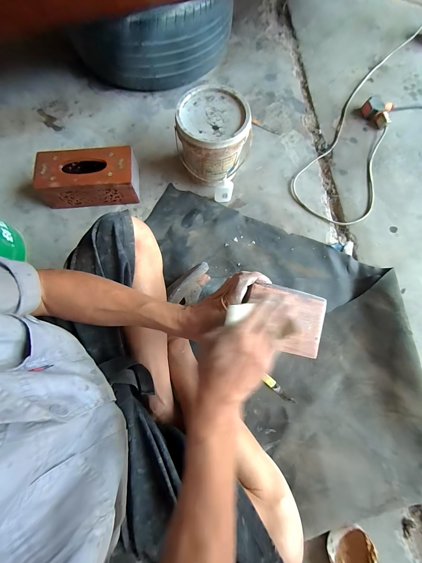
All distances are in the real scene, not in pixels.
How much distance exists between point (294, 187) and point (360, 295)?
0.383 m

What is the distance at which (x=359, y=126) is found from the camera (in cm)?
77.1

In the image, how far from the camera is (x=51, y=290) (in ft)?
1.058

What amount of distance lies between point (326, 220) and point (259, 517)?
704 millimetres

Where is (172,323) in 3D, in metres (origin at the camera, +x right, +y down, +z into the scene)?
(-0.058, 0.065, 0.332)

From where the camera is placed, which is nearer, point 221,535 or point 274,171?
point 221,535

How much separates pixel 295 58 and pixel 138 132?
68.6 cm

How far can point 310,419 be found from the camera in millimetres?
517

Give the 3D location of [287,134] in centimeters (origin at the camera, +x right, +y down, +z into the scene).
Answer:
(26.2, -50.4, 75.0)

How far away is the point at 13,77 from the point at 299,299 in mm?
1210

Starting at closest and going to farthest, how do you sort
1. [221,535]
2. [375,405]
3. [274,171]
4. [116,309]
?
[221,535] → [116,309] → [375,405] → [274,171]

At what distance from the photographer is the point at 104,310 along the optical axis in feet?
1.094

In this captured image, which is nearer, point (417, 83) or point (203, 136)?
point (203, 136)

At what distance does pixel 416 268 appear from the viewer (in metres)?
0.645

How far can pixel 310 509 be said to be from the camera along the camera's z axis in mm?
463

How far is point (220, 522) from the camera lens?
0.701 feet

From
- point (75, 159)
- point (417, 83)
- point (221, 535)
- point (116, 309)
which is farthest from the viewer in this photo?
point (417, 83)

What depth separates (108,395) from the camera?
290mm

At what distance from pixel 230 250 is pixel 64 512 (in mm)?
556

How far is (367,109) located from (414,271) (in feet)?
1.910

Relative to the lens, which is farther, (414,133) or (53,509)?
(414,133)

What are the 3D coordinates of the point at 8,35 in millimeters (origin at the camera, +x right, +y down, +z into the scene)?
(-641, -776, 689)

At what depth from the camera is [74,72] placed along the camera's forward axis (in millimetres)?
755
